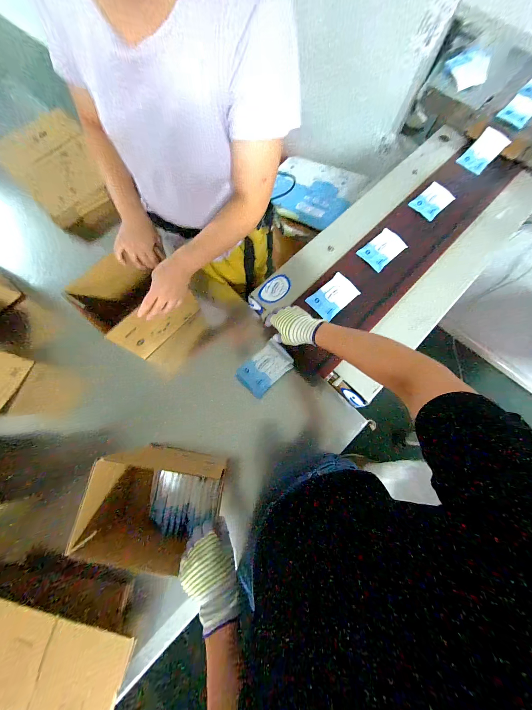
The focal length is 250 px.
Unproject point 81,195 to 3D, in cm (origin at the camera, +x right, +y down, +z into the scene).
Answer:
(-63.7, -54.8, 84.5)

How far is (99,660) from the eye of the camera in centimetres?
50.8

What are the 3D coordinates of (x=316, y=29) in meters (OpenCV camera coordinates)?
(0.227, -1.460, 1.100)

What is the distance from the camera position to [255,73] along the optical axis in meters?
0.372

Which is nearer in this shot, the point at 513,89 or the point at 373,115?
the point at 513,89

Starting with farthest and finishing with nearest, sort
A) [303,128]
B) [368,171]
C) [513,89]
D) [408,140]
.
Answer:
[303,128] > [368,171] > [408,140] > [513,89]

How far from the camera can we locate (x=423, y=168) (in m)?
0.896

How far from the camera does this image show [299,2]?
3.521 feet

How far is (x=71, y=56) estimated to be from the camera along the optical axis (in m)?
0.425

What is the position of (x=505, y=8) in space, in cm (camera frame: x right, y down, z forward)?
(76.6, -110.6, 78.4)

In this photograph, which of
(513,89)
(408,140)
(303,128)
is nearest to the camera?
(513,89)

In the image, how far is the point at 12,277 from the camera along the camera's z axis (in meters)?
0.780

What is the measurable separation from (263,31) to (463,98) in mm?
1138

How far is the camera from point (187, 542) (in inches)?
20.07

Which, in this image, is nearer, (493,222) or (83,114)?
(83,114)

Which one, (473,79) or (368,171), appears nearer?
(473,79)

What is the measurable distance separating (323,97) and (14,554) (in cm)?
203.5

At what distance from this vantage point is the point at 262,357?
0.643 metres

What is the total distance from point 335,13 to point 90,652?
223.5 centimetres

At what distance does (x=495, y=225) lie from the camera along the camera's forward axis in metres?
1.118

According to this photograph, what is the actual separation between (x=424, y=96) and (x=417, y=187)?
0.519m

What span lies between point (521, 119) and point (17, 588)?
1975mm

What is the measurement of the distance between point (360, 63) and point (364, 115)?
0.176 m
